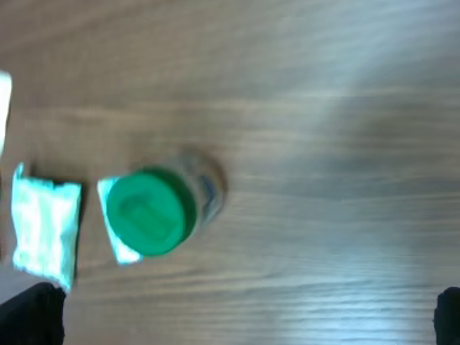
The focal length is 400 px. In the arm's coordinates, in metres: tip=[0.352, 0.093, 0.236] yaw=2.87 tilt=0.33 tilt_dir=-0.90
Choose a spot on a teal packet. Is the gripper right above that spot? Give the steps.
Teal packet: at (46, 202)
Going straight down, the gripper lands at: (341, 134)
Gap right in the picture ~ -0.281 m
Gap up in the picture ~ -0.078 m
Picture right, in the arm's axes = (cos(yaw), sin(yaw)) = (cos(2.87), sin(2.87)) = (-0.963, 0.268)
Picture up, in the arm's axes = (-sin(yaw), cos(yaw)) = (-0.268, -0.963)
Move = gap right * picture right + gap up * picture up = -0.281 * (-0.963, 0.268) + (-0.078) * (-0.268, -0.963) = (0.292, 0.000) m
New position = tip + move = (0.352, 0.093) + (0.292, 0.000) = (0.644, 0.093) m
Distance to move = sqrt(0.292**2 + 0.000**2) = 0.292 m
Lined up (within 0.02 m)? 0.292 >= 0.02, so no
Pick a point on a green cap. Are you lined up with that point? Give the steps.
Green cap: at (151, 203)
Going straight down, the gripper lands at: (341, 134)
Gap right in the picture ~ -0.127 m
Gap up in the picture ~ -0.044 m
Picture right, in the arm's axes = (cos(yaw), sin(yaw)) = (cos(2.87), sin(2.87)) = (-0.963, 0.268)
Picture up, in the arm's axes = (-sin(yaw), cos(yaw)) = (-0.268, -0.963)
Move = gap right * picture right + gap up * picture up = -0.127 * (-0.963, 0.268) + (-0.044) * (-0.268, -0.963) = (0.134, 0.008) m
New position = tip + move = (0.352, 0.093) + (0.134, 0.008) = (0.486, 0.101) m
Distance to move = sqrt(0.134**2 + 0.008**2) = 0.134 m
Lined up (within 0.02 m)? 0.134 >= 0.02, so no
